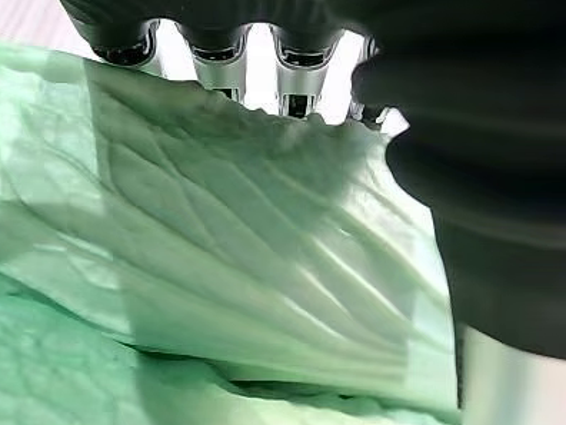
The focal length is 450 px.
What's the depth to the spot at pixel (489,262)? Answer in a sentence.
The spot at pixel (489,262) is at a depth of 5.5 centimeters.
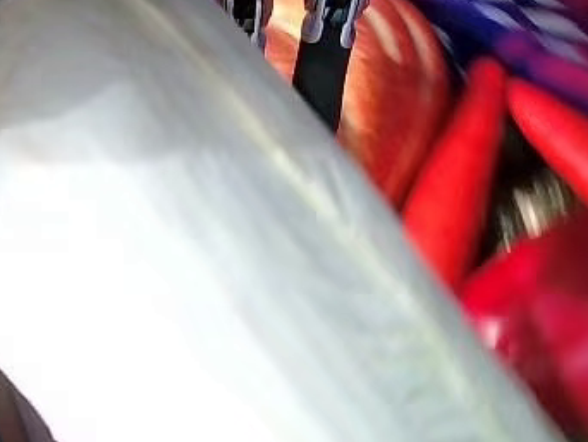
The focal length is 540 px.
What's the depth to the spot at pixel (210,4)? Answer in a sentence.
The spot at pixel (210,4) is at a depth of 8.9 centimeters.
